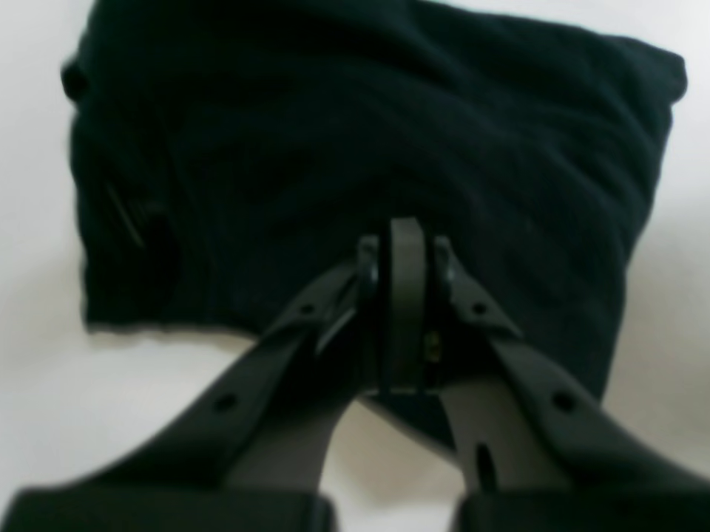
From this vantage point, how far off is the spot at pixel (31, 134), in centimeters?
The distance between the lens and the spot at pixel (31, 134) is 24.8 cm.
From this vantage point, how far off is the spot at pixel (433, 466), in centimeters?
The distance between the lens and the spot at pixel (433, 466) is 18.8 cm.
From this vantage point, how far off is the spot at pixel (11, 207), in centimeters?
The distance between the lens and the spot at pixel (11, 207) is 25.6 cm.
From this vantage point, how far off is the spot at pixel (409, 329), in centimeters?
The distance between the lens and the spot at pixel (409, 329) is 9.6 cm.
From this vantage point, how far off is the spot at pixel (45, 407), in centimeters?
The distance between the lens and the spot at pixel (45, 407) is 25.6 cm.
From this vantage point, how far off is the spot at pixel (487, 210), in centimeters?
The distance between the lens and the spot at pixel (487, 210) is 15.5 cm.
